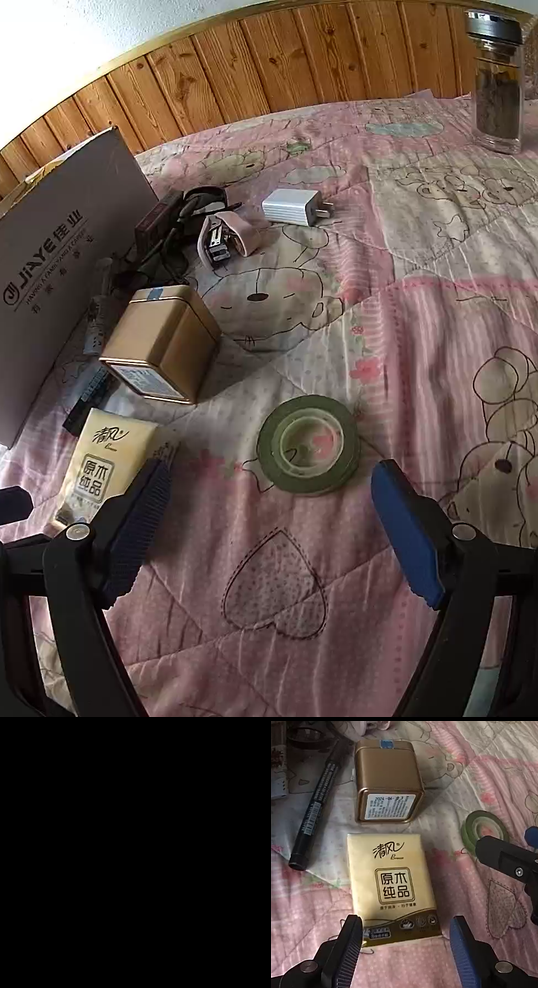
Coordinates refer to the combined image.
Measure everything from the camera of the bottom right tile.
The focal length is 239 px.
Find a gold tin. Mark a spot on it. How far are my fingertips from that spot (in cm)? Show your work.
Where the fingertips would meet: pixel (403, 921), depth ≈ 13.1 cm
Gold tin: pixel (387, 782), depth ≈ 15.5 cm
Ahead = object depth - fingertip depth = 15.5 - 13.1 = 2.4 cm
Right of the fingertips ≈ -1.1 cm
Down from the fingertips ≈ -8.7 cm
Distance = √(ahead² + right² + down²) = √(2.4² + (-1.1)² + (-8.7)²) = 9.1 cm
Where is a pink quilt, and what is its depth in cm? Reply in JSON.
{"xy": [523, 766], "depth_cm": 28.6}
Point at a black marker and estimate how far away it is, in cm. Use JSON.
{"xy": [316, 809], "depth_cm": 17.0}
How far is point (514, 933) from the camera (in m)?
0.18
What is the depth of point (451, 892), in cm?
18.2
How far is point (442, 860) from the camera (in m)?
0.19
